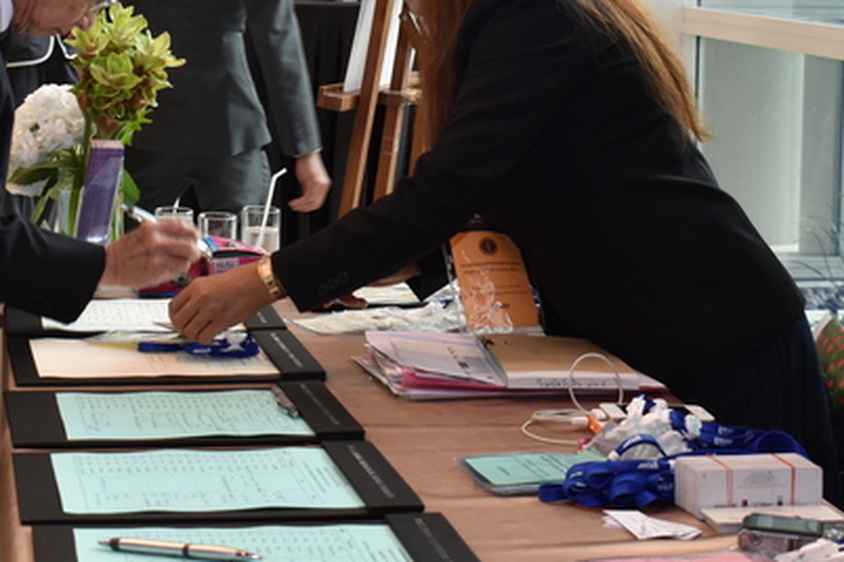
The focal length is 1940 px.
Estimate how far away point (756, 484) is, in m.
1.911
